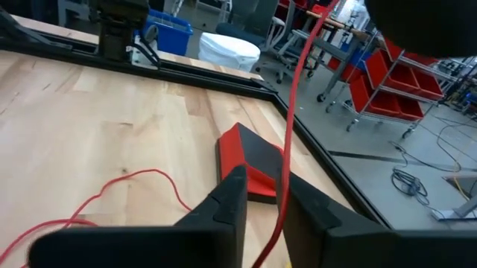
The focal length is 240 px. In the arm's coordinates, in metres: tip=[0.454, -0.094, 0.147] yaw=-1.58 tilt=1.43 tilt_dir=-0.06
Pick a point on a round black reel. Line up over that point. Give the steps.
Round black reel: at (443, 18)
Where the gripper would land: below the picture
Offset right in the picture ~ 0.040 m
Offset up in the picture ~ 0.008 m
Picture right, in the arm's axes = (cos(yaw), sin(yaw)) = (cos(-1.58), sin(-1.58)) = (-0.009, -1.000)
Picture up, in the arm's axes = (-sin(yaw), cos(yaw)) = (1.000, -0.009)
Move = offset right * picture right + offset up * picture up = 0.040 * (-0.009, -1.000) + 0.008 * (1.000, -0.009) = (0.008, -0.040) m
Target = tip + move = (0.454, -0.094) + (0.008, -0.040) = (0.462, -0.134) m
Distance to move = sqrt(0.008**2 + (-0.040)**2) = 0.041 m
Lined up before the move (within 0.02 m)? 0.041 >= 0.02, so no
